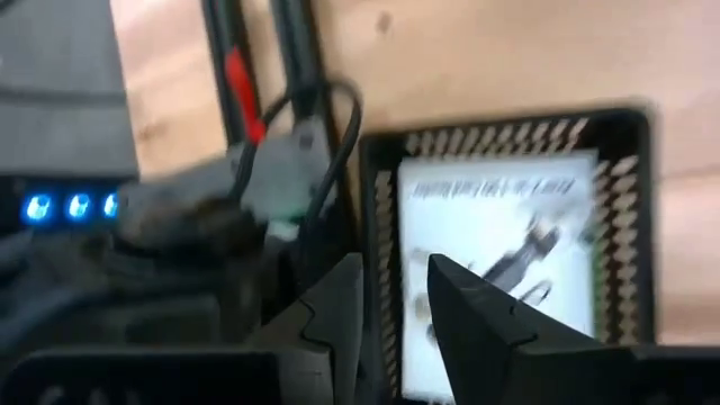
If the white printed card located at x=484, y=225 were pushed a little toward the left edge of the frame, would it get farther from the centre?
No.
If the white printed card located at x=484, y=225 were shoved to the right across the picture, would it head toward the edge or the middle?
The edge.
